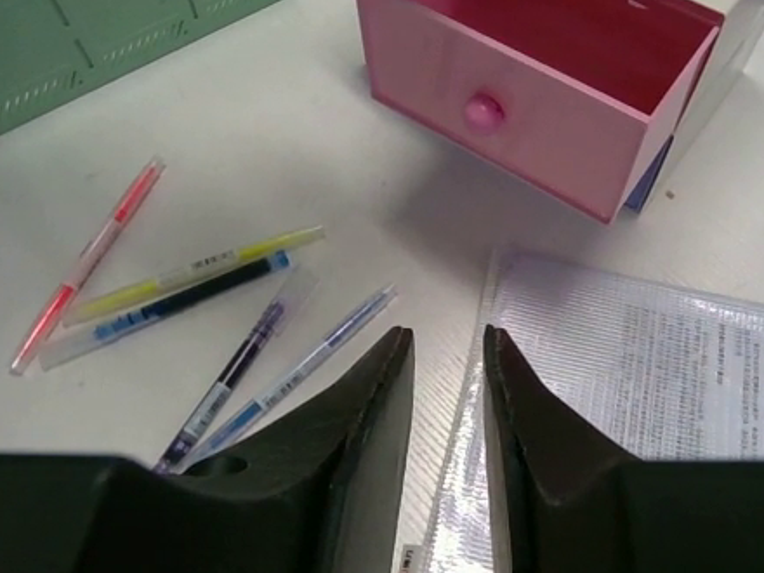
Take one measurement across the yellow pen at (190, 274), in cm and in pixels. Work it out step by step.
Actual size ≈ 15.3 cm
Opposite edges: (65, 319), (322, 227)
Size in the image = sqrt((322 - 65)^2 + (319 - 227)^2) = 273 px
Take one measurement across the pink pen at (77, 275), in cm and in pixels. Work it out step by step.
Actual size ≈ 15.4 cm
Opposite edges: (11, 372), (159, 158)
Size in the image = sqrt((159 - 11)^2 + (372 - 158)^2) = 260 px
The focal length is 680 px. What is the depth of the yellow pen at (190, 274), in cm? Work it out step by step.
Distance = focal length * actual size / size in the image = 680 * 15.3 / 273 = 38.1 cm
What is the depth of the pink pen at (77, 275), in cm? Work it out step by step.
Distance = focal length * actual size / size in the image = 680 * 15.4 / 260 = 40.3 cm
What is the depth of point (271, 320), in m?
0.386
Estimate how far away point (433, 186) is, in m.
0.442
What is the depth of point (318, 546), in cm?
8.1
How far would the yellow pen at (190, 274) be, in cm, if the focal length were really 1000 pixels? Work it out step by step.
Distance = focal length * actual size / size in the image = 1000 * 15.3 / 273 = 56.0 cm
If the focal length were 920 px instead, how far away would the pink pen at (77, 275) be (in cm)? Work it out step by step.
Distance = focal length * actual size / size in the image = 920 * 15.4 / 260 = 54.5 cm
